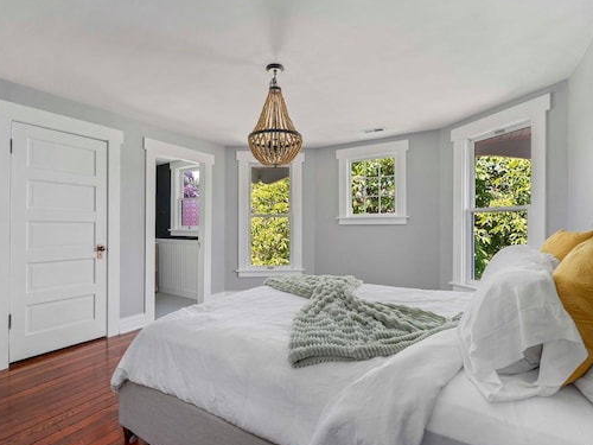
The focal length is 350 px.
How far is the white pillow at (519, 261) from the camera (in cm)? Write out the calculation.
Edge pixels: (483, 271), (558, 263)
True size ≈ 32.2 cm
Size in pixels = √((558 - 483)² + (271 - 263)²) = 75 px
Depth = focal length · true size / size in pixels = 350 · 32.2 / 75 = 150.3 cm
